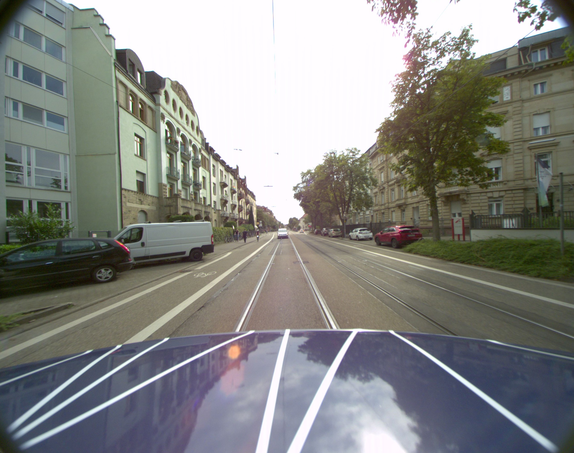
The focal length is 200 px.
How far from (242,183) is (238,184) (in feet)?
25.5

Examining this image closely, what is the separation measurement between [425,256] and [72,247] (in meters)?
15.0

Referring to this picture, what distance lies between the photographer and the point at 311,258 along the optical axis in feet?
37.6

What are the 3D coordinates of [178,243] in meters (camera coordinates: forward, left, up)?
(10.53, 5.71, -0.76)

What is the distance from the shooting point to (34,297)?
6.02 m

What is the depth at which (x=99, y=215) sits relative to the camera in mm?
16040

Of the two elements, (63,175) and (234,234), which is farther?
(234,234)

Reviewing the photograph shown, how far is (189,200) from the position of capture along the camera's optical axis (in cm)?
2368

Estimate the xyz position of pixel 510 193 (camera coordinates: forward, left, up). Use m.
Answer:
(20.04, -22.07, 3.46)

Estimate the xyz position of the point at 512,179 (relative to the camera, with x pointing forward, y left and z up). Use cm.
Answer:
(1998, -2228, 494)

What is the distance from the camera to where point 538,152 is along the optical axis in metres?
19.2

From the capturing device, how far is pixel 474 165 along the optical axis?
1105 cm

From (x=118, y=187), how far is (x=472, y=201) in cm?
3364

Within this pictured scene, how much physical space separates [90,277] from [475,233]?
20.3 metres

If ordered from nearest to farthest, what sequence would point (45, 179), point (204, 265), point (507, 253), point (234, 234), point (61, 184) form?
point (507, 253)
point (204, 265)
point (61, 184)
point (45, 179)
point (234, 234)

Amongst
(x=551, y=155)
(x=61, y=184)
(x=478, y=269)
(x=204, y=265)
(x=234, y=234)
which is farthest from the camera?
(x=234, y=234)

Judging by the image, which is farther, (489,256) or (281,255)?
(281,255)

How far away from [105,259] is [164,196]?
16.7 meters

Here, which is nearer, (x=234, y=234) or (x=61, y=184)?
(x=61, y=184)

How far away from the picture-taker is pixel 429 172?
11767 millimetres

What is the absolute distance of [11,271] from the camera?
5.51m

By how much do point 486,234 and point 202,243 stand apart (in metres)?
17.3

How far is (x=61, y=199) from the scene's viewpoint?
15285mm
